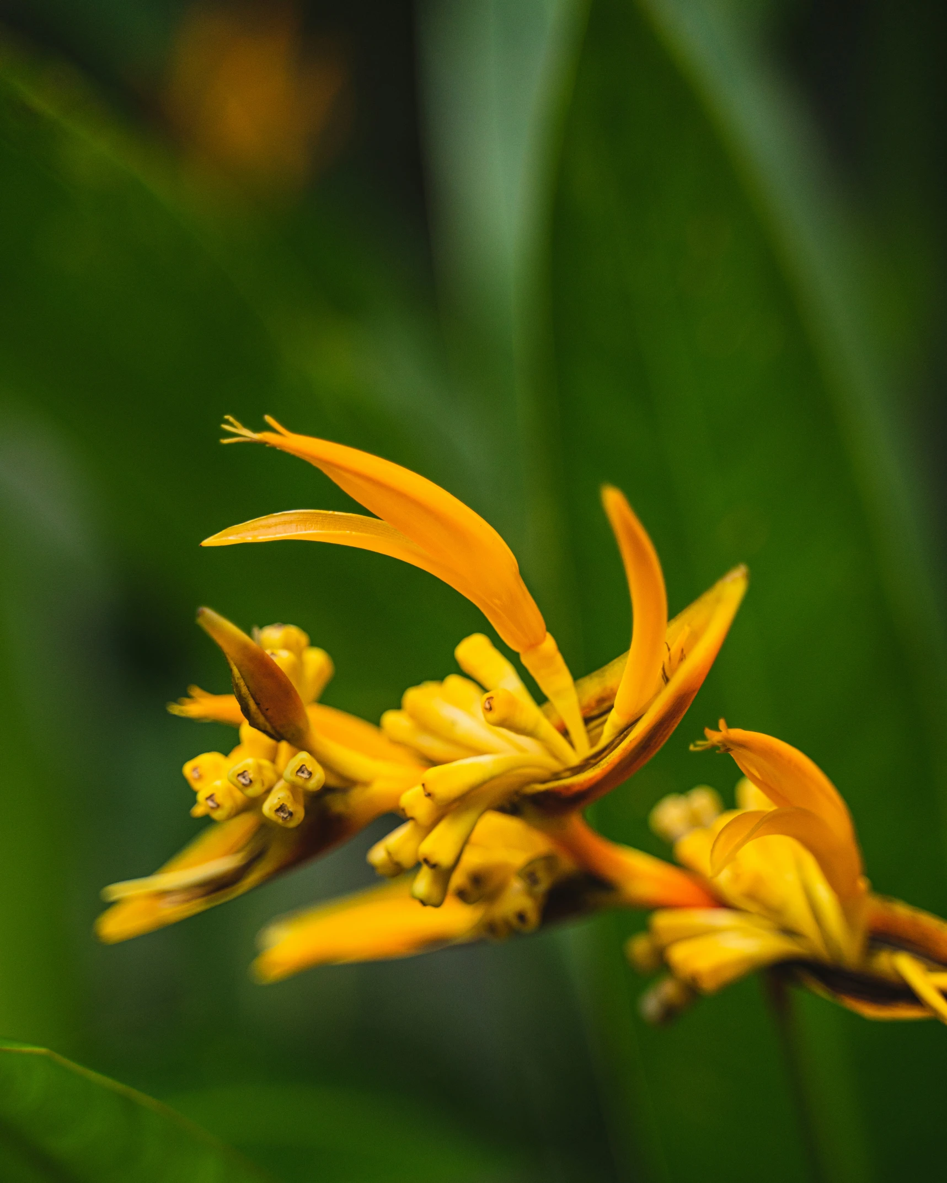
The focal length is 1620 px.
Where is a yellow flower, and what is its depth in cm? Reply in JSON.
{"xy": [434, 744], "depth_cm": 24.5}
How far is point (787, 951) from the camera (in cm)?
25.3
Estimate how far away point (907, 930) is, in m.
0.250
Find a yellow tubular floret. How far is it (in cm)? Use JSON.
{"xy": [642, 613], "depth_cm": 22.9}
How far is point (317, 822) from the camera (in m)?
0.241
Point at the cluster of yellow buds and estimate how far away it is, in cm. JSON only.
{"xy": [261, 748], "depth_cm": 23.8}
